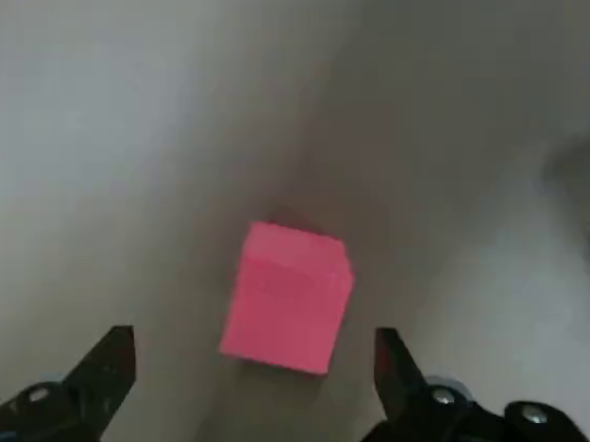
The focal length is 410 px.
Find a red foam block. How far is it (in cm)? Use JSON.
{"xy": [294, 280], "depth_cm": 20.4}
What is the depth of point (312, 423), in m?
0.293
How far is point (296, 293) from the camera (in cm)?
20.5
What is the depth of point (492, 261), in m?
0.257
